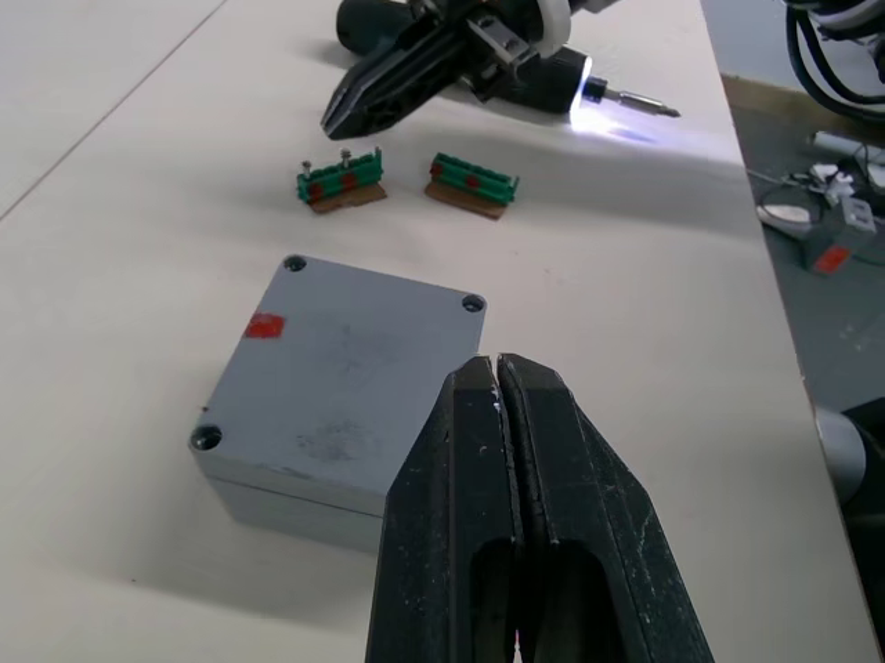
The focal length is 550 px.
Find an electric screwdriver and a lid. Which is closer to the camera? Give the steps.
Electric screwdriver: at (622, 101), depth ~ 39.3 cm
Lid: at (346, 368), depth ~ 16.0 cm
Compare the depths: 16.0 < 39.3
Closer to the camera: lid
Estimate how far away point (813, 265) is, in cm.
114.9
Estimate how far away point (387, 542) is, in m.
0.060
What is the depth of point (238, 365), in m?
0.156
